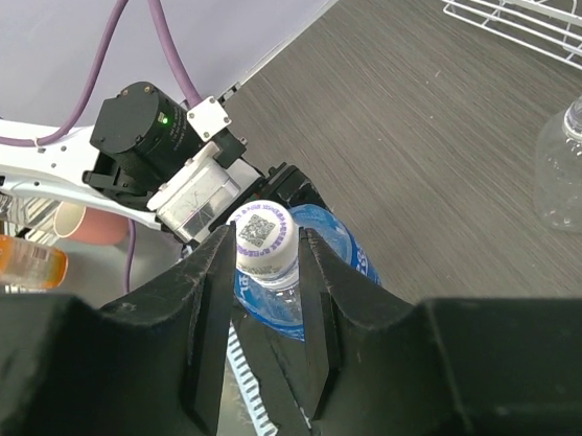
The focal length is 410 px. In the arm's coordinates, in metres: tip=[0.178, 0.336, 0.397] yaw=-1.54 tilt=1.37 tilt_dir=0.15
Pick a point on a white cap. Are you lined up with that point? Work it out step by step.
White cap: at (266, 231)
Spot straight below the gripper: (276, 241)
Offset right in the picture ≈ -0.004 m
Offset up in the picture ≈ 0.005 m
Picture right, in the arm's axes = (cos(yaw), sin(yaw)) = (cos(-1.54), sin(-1.54)) = (0.031, -1.000)
Picture up, in the arm's axes = (-sin(yaw), cos(yaw)) = (1.000, 0.031)
Move = offset right × picture right + offset up × picture up = -0.004 × (0.031, -1.000) + 0.005 × (1.000, 0.031) = (0.005, 0.004) m
Goal = tip + move = (0.178, 0.336) + (0.005, 0.004) = (0.183, 0.340) m
Distance to move = √(0.005² + 0.004²) = 0.006 m
Lined up (within 0.02 m)? 0.006 < 0.02, so yes
